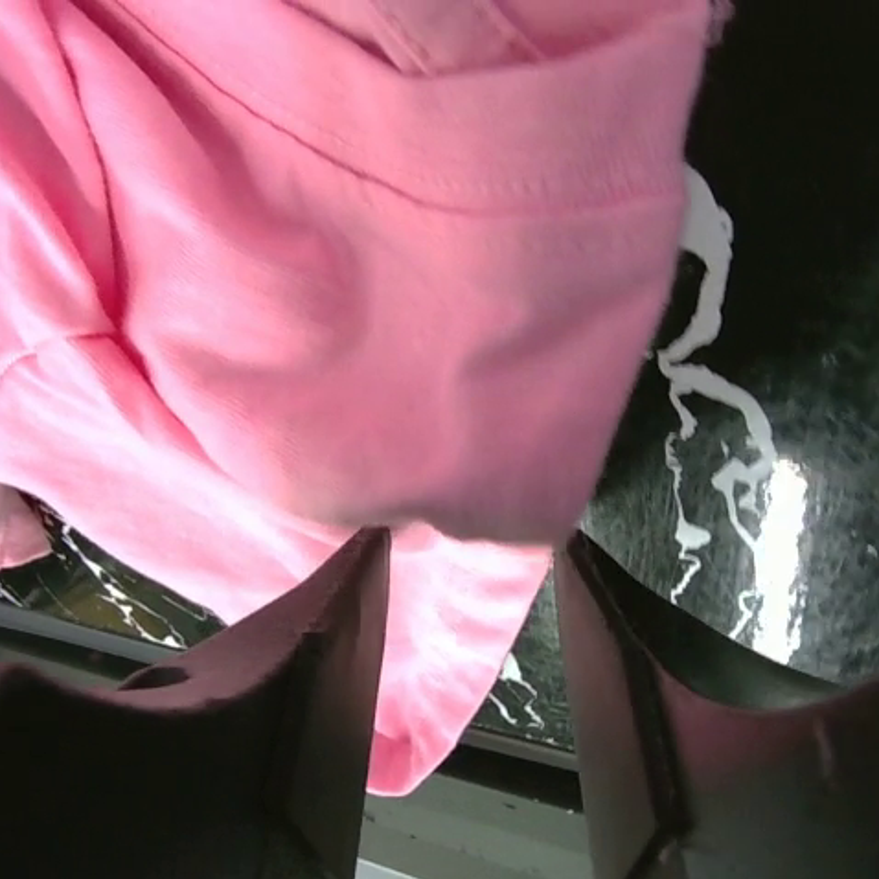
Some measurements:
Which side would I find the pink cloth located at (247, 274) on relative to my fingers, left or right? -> left
